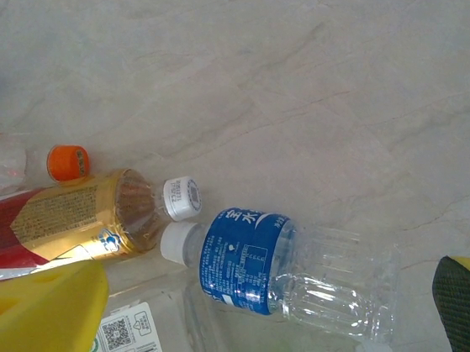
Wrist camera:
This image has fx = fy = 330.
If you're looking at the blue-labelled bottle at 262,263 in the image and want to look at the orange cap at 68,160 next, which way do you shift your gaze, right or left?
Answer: left
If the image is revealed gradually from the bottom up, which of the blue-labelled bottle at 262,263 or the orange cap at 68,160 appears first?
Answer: the blue-labelled bottle
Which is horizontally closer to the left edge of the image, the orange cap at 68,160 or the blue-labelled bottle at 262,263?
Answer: the orange cap
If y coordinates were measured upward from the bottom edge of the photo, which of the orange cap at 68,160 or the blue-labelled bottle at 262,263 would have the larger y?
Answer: the orange cap
